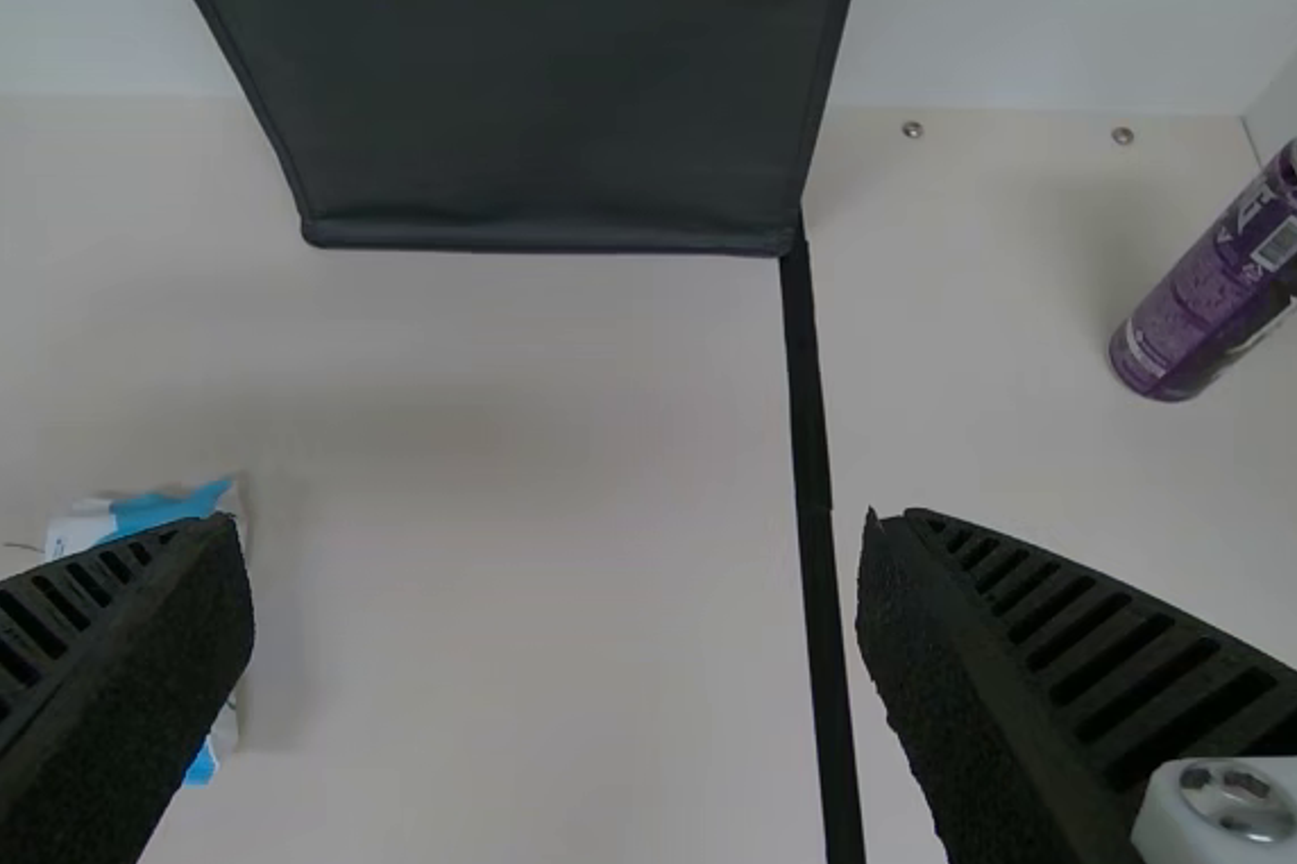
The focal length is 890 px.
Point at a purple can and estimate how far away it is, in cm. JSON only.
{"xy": [1268, 255], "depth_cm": 39.7}
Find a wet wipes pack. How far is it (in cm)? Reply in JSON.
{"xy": [96, 520], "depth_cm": 44.9}
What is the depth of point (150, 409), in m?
0.493
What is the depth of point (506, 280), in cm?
53.3
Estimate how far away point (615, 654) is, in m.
0.439
